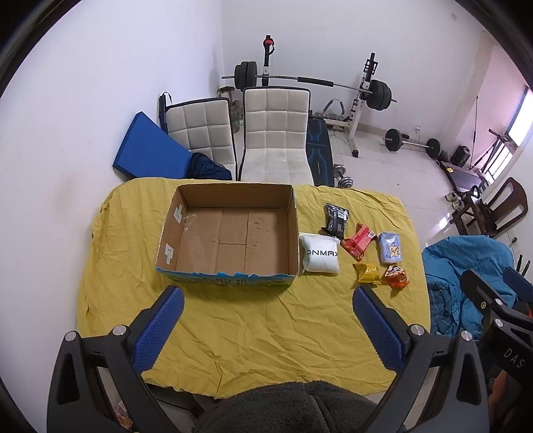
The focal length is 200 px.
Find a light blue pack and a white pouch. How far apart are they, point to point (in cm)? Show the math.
Light blue pack: at (391, 248), depth ≈ 55.2 cm
White pouch: at (319, 254), depth ≈ 52.3 cm
Gap across the image ≈ 25.0 cm
Depth gap = 55.2 − 52.3 = 2.9 cm
Total distance = √(gap across the image² + depth gap²) = √(25.0² + 2.9²) = 25.2 cm
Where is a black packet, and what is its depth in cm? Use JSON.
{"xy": [336, 216], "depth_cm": 62.7}
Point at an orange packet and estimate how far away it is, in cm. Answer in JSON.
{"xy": [397, 276], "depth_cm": 49.2}
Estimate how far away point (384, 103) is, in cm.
145.8
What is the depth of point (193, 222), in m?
0.605
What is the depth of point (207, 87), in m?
1.454
